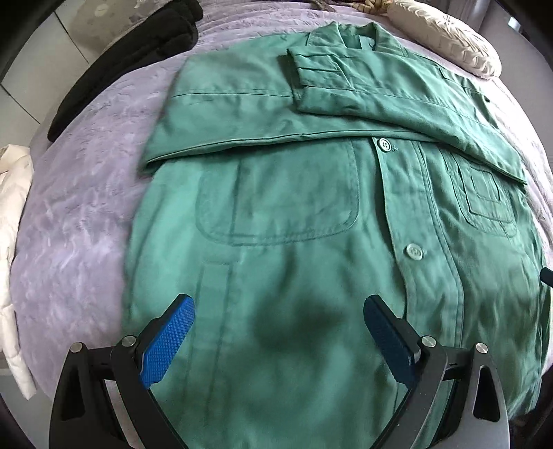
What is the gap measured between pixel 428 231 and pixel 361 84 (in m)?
0.22

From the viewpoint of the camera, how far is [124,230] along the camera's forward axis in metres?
0.20

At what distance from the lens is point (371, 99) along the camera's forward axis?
210 millimetres

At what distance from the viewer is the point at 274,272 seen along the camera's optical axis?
0.18m

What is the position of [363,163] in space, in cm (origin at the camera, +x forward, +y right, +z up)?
(20.4, 9.0, 7.4)

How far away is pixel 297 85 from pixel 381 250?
0.23 meters

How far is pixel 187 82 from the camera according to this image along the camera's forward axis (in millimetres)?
228

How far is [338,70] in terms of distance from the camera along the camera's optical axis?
233 mm

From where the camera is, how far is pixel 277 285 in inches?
6.87

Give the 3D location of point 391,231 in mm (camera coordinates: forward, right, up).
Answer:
(178, 106, 1)

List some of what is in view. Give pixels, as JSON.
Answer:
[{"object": "bed", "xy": [86, 193]}]

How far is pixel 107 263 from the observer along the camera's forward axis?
0.624ft

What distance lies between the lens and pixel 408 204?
0.19m

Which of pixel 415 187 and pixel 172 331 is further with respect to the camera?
pixel 415 187

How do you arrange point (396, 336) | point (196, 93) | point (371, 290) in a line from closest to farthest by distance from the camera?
1. point (396, 336)
2. point (371, 290)
3. point (196, 93)

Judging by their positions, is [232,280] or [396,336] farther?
[232,280]

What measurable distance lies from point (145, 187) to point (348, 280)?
0.23m

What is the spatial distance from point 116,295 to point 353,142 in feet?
1.02
